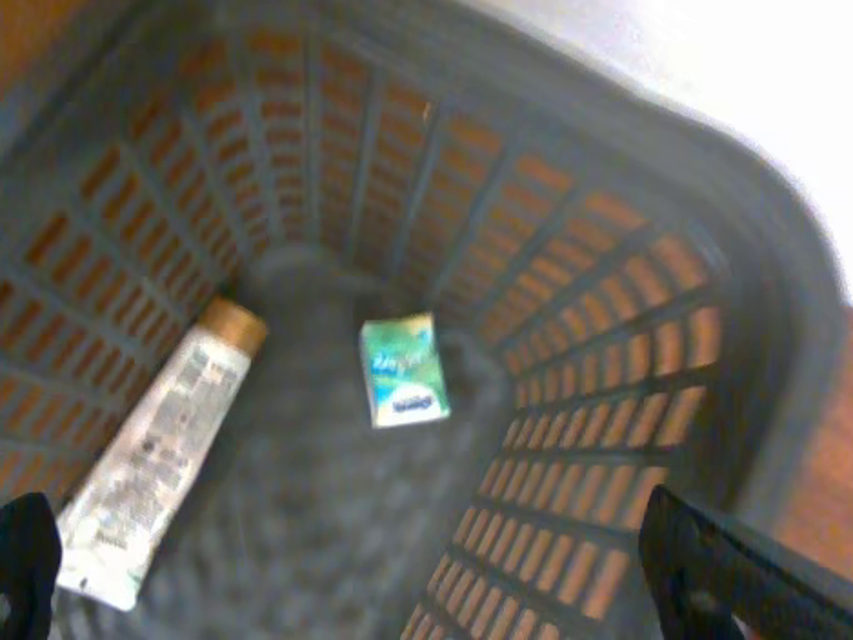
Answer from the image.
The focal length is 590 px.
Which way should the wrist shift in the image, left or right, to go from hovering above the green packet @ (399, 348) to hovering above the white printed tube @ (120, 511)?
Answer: left
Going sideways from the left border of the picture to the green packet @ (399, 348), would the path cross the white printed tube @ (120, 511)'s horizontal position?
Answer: yes
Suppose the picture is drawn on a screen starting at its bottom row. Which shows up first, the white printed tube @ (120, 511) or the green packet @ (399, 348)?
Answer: the white printed tube
